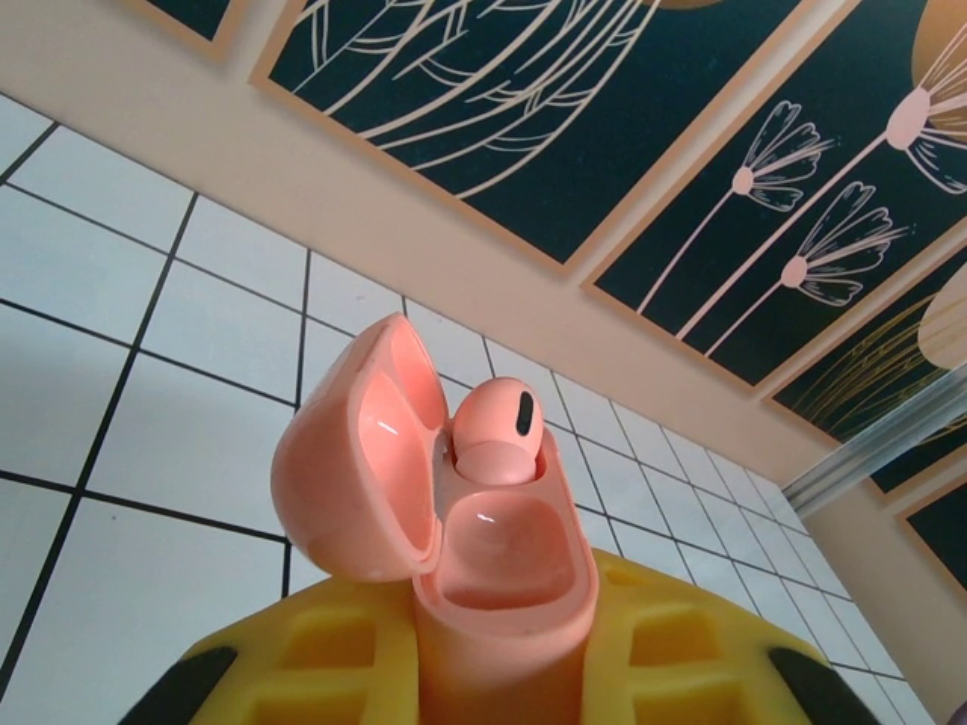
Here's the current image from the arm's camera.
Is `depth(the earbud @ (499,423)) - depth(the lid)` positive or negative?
positive
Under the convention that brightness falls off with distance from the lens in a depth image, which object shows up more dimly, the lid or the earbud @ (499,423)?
the earbud
